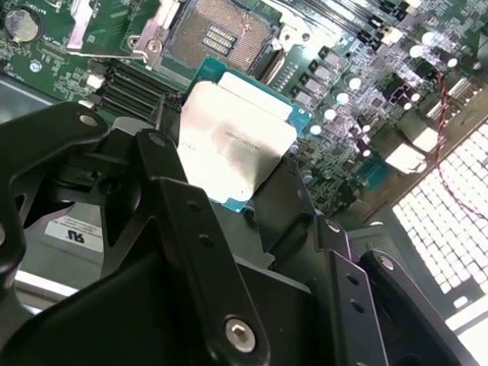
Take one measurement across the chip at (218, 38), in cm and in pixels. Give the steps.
Real size ≈ 5.6 cm
Opposite edges: (179, 18), (258, 58)
Size in pixels = √((258 - 179)² + (58 - 18)²) = 89 px
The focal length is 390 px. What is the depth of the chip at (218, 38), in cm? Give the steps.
Depth = focal length · real size / size in pixels = 390 · 5.6 / 89 = 24.5 cm
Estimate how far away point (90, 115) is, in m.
0.11
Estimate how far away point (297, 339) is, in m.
0.08
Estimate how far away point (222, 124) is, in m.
0.14
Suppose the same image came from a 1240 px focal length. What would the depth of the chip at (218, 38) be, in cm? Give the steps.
Depth = focal length · real size / size in pixels = 1240 · 5.6 / 89 = 78.0 cm
